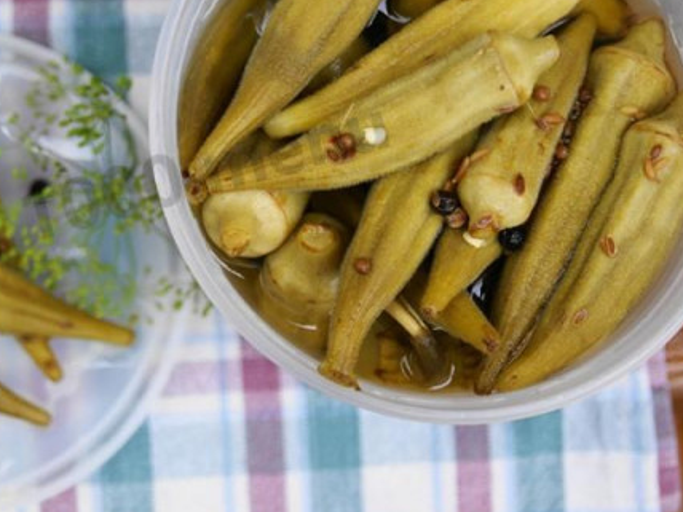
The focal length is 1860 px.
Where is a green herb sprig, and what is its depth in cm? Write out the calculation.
Location: (80, 200)
Edges: (42, 69), (115, 318)
Size in pixels = √((115 - 42)² + (318 - 69)²) = 259 px
Actual size ≈ 6.3 cm
Depth = focal length × actual size / size in pixels = 1860 × 6.3 / 259 = 45.2 cm
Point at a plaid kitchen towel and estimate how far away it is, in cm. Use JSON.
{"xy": [216, 380], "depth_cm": 45.6}
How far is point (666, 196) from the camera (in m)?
0.393
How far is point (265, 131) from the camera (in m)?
0.397
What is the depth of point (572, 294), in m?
0.399
